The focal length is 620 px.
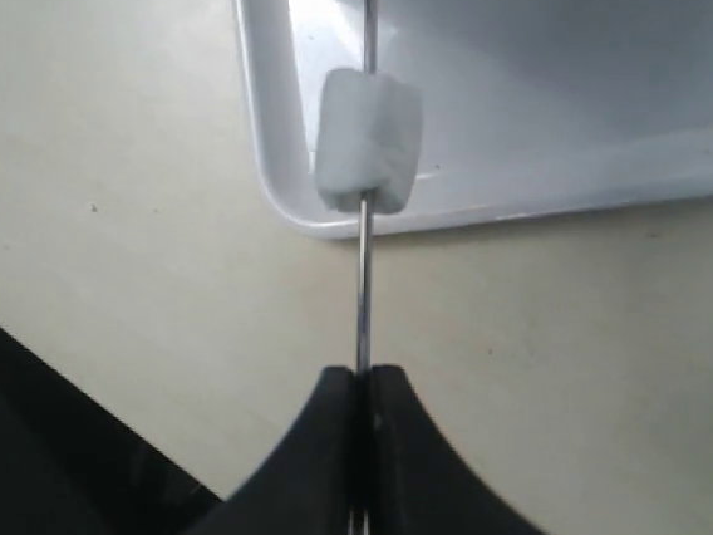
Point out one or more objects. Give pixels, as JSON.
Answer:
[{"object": "skewer", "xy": [362, 285]}]

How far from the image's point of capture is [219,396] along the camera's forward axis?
0.266 m

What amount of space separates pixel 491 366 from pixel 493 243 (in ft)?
0.133

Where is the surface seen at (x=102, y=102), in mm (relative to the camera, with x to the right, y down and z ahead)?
(-117, -76, 288)

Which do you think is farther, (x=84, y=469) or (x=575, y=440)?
(x=84, y=469)

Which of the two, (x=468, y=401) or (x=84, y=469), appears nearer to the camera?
(x=468, y=401)

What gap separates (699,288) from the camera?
0.172 meters

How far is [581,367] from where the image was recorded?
19.0 centimetres

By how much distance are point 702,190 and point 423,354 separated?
3.95 inches

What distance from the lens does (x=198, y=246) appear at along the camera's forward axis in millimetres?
264

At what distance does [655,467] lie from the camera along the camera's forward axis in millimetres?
182

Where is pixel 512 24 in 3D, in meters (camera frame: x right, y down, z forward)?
(0.048, -0.075, 0.190)

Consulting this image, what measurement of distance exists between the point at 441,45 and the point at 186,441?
0.646 ft

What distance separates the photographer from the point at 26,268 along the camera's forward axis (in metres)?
0.326

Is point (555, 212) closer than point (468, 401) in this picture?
Yes

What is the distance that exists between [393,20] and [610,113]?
0.262 ft

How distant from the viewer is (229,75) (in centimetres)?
24.9

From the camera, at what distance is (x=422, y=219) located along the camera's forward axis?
20.3 cm
